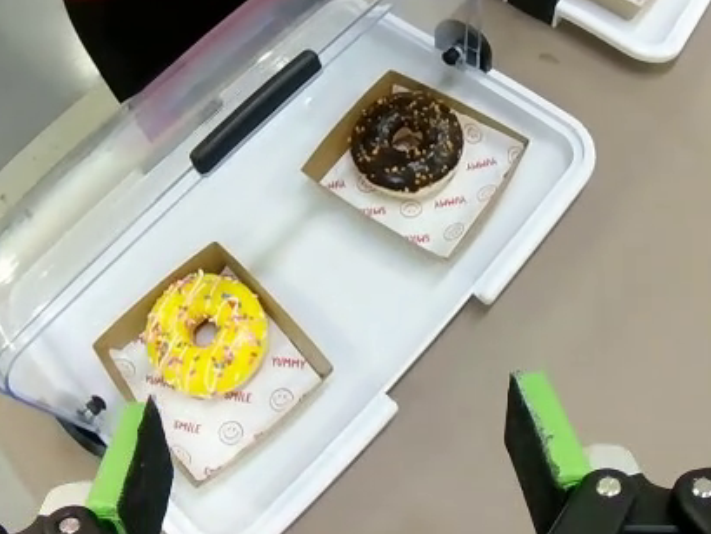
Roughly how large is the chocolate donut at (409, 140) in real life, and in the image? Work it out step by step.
Real span ≈ 9.2 cm
Edge pixels: (352, 144), (463, 144)
Span in the image = 463 - 352 = 111 px
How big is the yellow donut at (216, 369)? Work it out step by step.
Real span ≈ 9.3 cm
Edge pixels: (164, 377), (251, 290)
Span in the image = sqrt((251 - 164)^2 + (377 - 290)^2) = 123 px
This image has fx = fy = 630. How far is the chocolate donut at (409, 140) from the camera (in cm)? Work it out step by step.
Distance = focal length * real span / span in the image = 630 * 9.2 / 111 = 52.2 cm
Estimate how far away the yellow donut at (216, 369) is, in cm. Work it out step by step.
Distance = focal length * real span / span in the image = 630 * 9.3 / 123 = 47.6 cm
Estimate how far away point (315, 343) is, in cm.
46.9
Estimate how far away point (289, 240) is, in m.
0.51
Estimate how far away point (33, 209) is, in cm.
35.1
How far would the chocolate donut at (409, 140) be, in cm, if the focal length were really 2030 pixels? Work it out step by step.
Distance = focal length * real span / span in the image = 2030 * 9.2 / 111 = 168.3 cm
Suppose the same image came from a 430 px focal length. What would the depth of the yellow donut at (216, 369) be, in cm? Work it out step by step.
Distance = focal length * real span / span in the image = 430 * 9.3 / 123 = 32.5 cm
